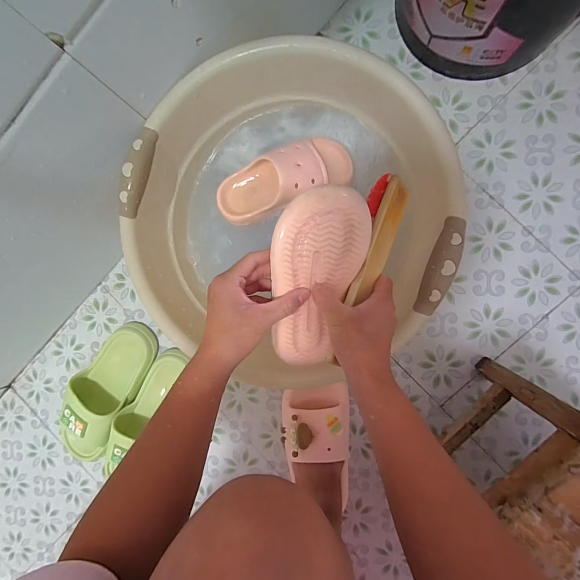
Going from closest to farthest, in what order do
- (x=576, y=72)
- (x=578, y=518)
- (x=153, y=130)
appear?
(x=578, y=518) → (x=153, y=130) → (x=576, y=72)

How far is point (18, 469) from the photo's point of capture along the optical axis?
67.5 cm

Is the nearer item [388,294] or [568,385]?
[388,294]

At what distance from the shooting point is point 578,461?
0.943 ft

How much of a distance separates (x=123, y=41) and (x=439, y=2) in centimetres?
39.3

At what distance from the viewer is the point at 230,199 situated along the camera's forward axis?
0.460 metres

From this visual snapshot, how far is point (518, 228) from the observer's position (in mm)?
519

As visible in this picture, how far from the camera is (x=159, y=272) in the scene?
0.441 metres

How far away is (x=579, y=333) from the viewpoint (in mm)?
514

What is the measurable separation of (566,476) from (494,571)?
0.496 feet

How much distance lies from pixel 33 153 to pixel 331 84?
36.3cm

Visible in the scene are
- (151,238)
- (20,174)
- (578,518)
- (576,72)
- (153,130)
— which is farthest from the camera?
(576,72)

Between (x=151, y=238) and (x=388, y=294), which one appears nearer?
(x=388, y=294)

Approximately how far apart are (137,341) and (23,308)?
0.613 feet

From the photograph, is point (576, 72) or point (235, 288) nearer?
point (235, 288)

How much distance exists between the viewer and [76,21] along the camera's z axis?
27.4 cm

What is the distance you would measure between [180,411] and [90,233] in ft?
1.195

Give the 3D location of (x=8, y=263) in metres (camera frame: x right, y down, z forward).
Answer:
(-0.379, -0.036, 0.421)

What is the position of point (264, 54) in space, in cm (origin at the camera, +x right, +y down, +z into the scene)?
(-3.2, -29.4, 39.1)

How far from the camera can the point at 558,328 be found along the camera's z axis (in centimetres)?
51.5

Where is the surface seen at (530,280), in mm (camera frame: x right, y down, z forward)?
(398, -16, 518)

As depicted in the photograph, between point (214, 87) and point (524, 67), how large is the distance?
49.7cm

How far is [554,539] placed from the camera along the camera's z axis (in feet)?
0.961
